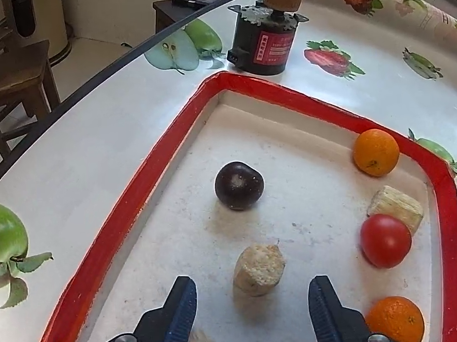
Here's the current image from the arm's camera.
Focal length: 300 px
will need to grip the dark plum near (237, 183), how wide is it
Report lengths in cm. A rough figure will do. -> approx. 3 cm
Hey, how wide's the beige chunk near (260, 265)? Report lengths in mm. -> approx. 24 mm
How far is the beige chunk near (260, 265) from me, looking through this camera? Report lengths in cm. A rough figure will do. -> approx. 15 cm
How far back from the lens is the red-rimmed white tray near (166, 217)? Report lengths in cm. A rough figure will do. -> approx. 17 cm
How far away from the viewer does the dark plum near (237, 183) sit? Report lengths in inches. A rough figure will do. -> approx. 7 in
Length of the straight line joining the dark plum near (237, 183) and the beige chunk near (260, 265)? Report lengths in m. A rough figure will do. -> approx. 0.05 m
